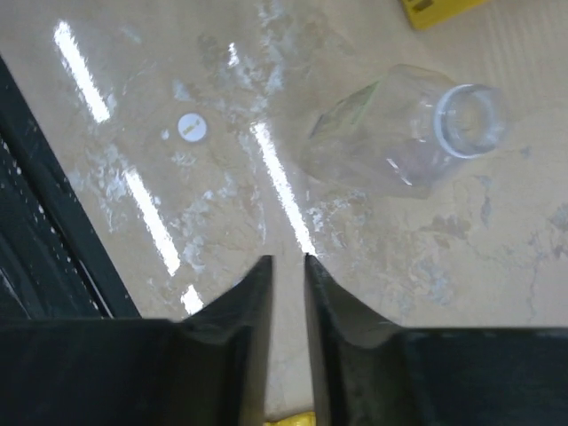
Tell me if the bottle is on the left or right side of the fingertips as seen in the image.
Right.
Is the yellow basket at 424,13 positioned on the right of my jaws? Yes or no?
Yes.
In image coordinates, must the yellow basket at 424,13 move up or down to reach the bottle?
Down.
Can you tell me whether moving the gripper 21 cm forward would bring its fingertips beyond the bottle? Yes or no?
Yes.
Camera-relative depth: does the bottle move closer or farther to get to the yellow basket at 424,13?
Farther.
